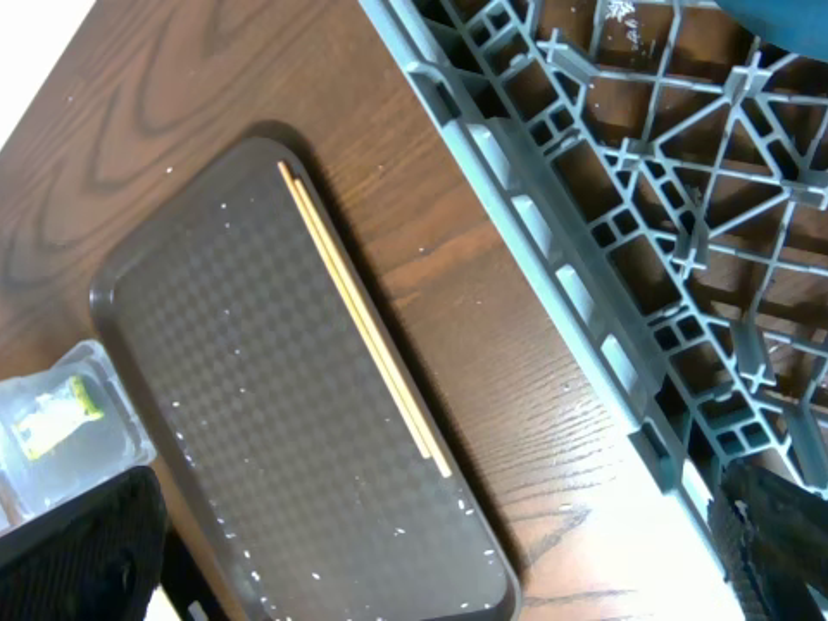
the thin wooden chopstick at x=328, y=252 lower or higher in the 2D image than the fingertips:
higher
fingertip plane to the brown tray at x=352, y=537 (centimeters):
27.2
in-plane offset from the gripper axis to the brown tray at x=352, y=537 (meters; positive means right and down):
(-0.066, 0.297)
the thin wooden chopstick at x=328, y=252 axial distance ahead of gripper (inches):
12.4
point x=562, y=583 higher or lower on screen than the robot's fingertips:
lower
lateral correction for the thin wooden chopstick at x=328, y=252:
left
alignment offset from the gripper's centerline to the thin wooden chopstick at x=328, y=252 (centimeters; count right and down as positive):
(-7.5, 6.1)
